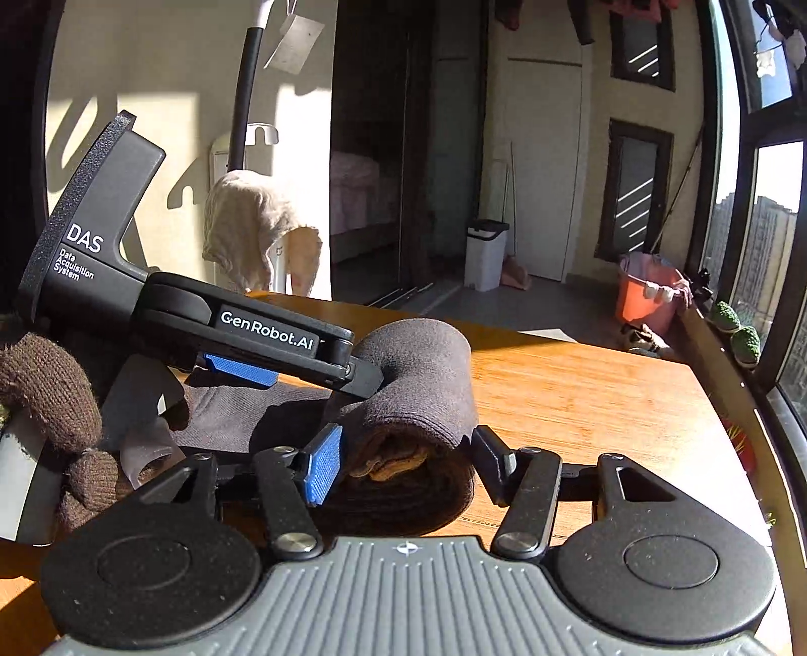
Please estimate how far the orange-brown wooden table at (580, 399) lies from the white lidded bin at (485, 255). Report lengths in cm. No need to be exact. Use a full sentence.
Measured point to point, the orange-brown wooden table at (580, 399) and the white lidded bin at (485, 255) are 183 cm apart.
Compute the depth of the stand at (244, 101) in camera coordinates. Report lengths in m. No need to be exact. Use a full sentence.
The z-distance from the camera to the stand at (244, 101) is 0.48 m.
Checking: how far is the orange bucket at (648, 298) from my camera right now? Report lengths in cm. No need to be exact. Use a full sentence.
In this image, the depth of the orange bucket at (648, 298) is roughly 162 cm.
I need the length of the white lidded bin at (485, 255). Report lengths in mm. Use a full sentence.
Measured end to end, the white lidded bin at (485, 255) is approximately 415 mm.
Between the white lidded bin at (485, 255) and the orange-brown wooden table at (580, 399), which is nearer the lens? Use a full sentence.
Looking at the orange-brown wooden table at (580, 399) and the white lidded bin at (485, 255), what sits nearer the lens is the orange-brown wooden table.
